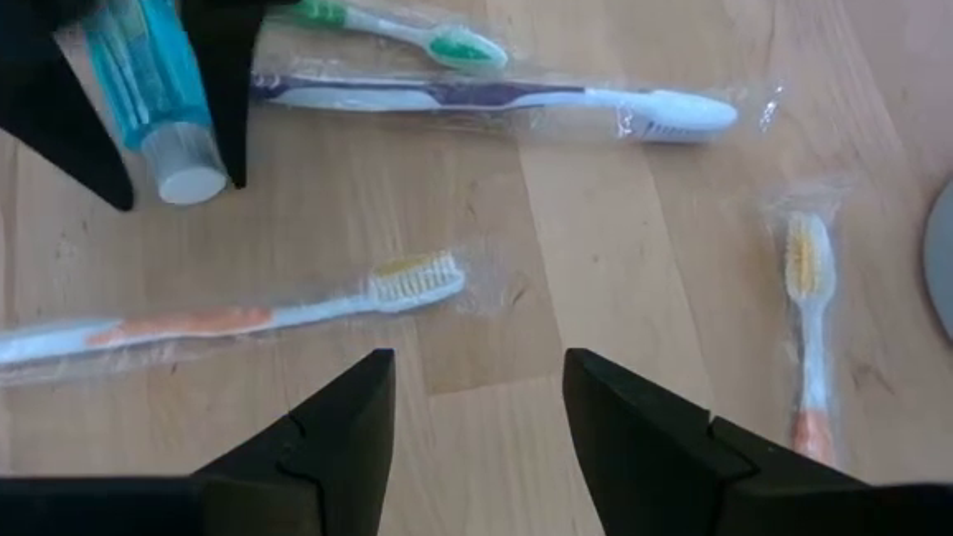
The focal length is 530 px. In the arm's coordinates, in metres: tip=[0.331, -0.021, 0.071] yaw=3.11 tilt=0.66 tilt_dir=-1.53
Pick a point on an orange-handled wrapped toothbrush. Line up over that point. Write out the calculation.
Orange-handled wrapped toothbrush: pixel (197, 327)
Spot straight below the gripper: (472, 396)
Gap right in the image ~ -0.093 m
Gap up in the image ~ 0.022 m
Image right, in the arm's axes = (cos(yaw), sin(yaw)) = (cos(3.11), sin(3.11)) = (-1.000, 0.032)
Image up, in the arm's axes = (-sin(yaw), cos(yaw)) = (-0.032, -1.000)
Move = gap right * image right + gap up * image up = -0.093 * (-1.000, 0.032) + 0.022 * (-0.032, -1.000) = (0.092, -0.025) m
Goal = tip + move = (0.331, -0.021) + (0.092, -0.025) = (0.423, -0.046) m
Distance to move = sqrt(0.092**2 + (-0.025)**2) = 0.095 m
Lined up to begin with (within 0.02 m)? 0.095 >= 0.02, so no
